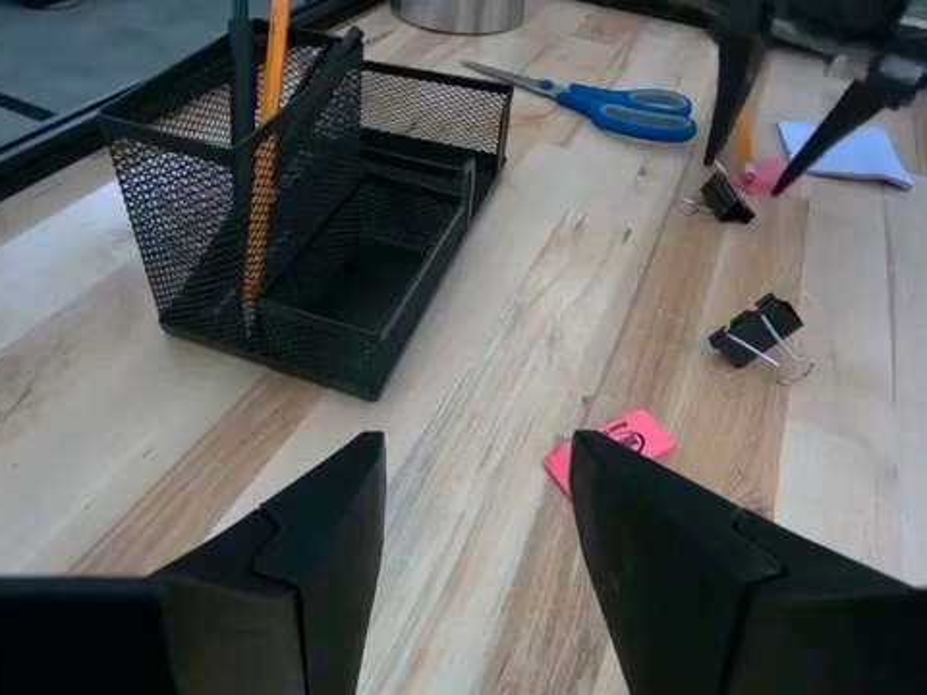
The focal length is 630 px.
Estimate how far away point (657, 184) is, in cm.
39.6
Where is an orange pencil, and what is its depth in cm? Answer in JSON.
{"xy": [280, 55], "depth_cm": 25.8}
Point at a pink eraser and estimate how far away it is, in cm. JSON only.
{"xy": [655, 437], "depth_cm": 24.5}
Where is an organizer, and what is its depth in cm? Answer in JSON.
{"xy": [385, 136], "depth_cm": 39.6}
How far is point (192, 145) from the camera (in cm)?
19.7
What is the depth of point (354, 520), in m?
0.079
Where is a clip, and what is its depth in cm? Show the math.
Pixel: (758, 329)
Edge pixels: (740, 368), (802, 323)
Size in the image = sqrt((802 - 740)^2 + (368 - 323)^2) = 77 px
Real size: about 3.2 cm
Distance from the camera = focal length * real size / size in the image = 630 * 3.2 / 77 = 26.2 cm
